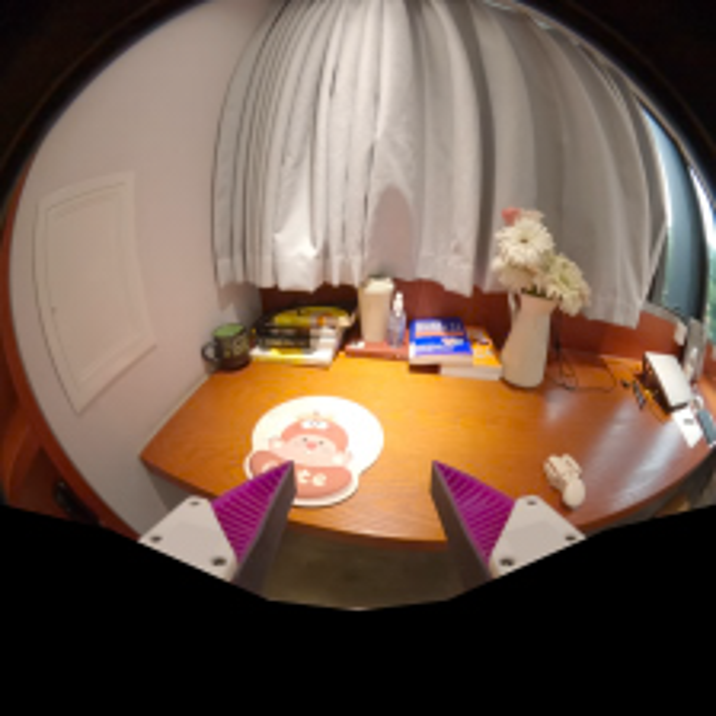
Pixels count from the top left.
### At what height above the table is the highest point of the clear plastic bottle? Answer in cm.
14.2 cm.

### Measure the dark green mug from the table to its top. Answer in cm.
9.7 cm.

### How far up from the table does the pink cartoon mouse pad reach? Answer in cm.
1.7 cm.

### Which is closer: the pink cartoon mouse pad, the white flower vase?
The pink cartoon mouse pad.

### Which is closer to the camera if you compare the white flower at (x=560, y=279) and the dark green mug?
The white flower.

